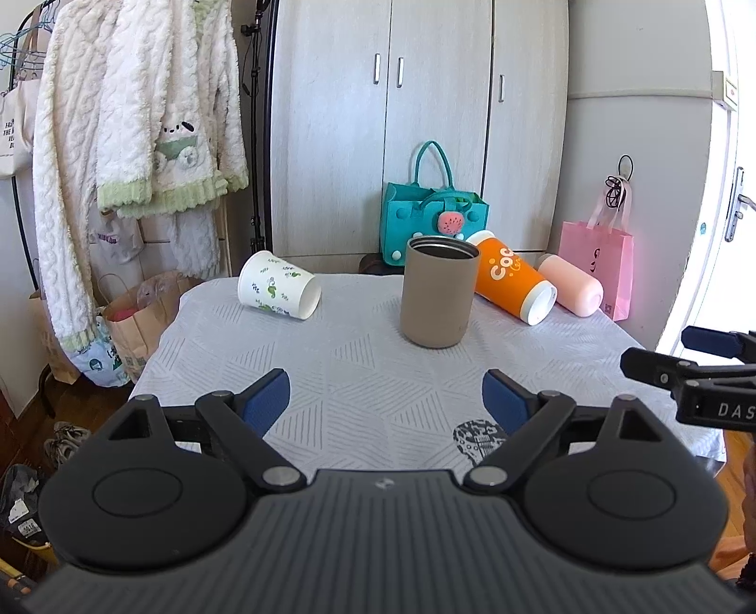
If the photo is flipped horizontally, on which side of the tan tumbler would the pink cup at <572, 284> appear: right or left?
left
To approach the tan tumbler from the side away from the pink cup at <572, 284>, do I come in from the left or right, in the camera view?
left
